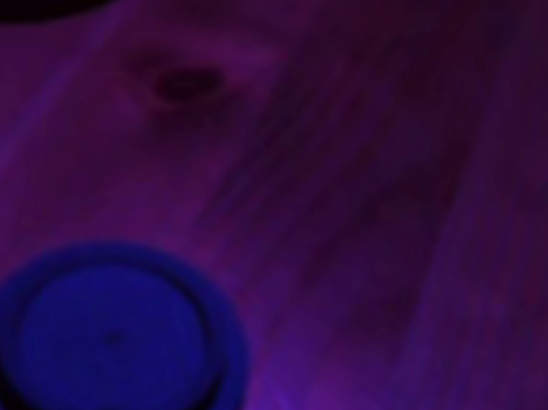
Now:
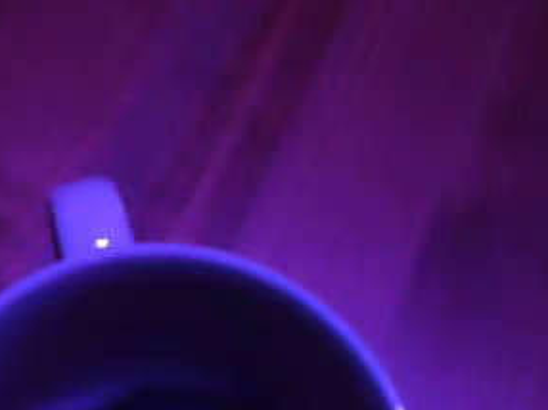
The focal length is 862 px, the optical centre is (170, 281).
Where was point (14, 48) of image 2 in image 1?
out of view
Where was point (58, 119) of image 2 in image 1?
out of view
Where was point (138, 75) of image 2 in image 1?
out of view
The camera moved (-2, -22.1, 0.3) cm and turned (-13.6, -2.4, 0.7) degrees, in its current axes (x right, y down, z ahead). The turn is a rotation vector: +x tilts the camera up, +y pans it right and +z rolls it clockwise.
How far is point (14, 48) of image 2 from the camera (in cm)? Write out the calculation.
Match in image 1: out of view, so can't triangulate
Depth ≈ 25.0 cm
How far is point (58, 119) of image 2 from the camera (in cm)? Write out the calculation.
Match in image 1: out of view, so can't triangulate
Depth ≈ 24.2 cm
